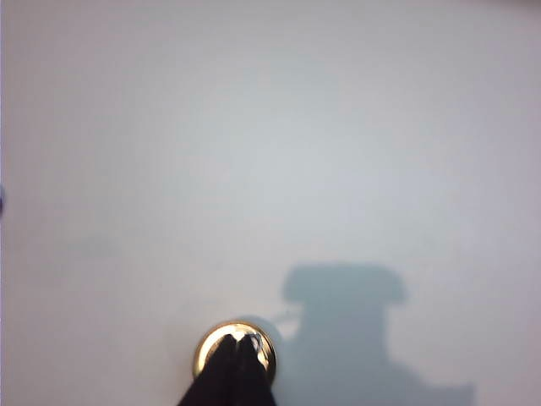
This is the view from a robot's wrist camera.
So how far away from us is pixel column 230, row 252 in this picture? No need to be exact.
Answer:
about 31 cm
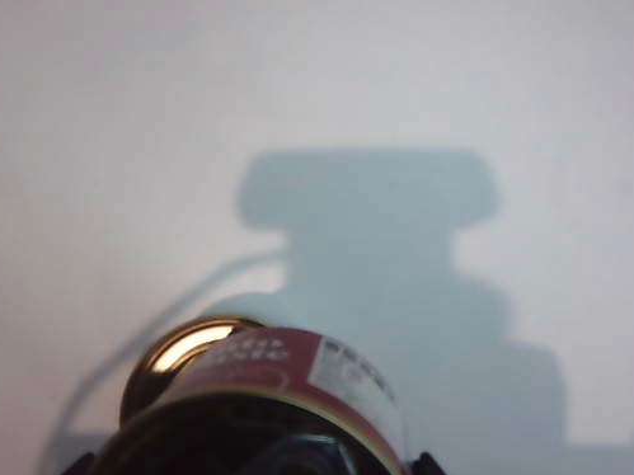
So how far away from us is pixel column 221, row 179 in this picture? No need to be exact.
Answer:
about 20 cm
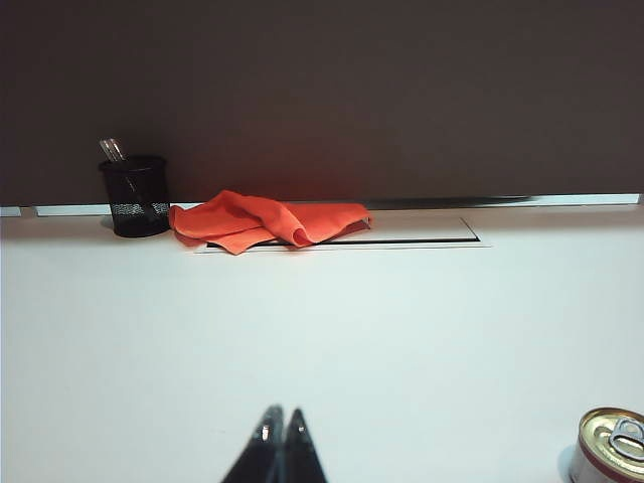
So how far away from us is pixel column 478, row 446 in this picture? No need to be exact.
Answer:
about 31 cm
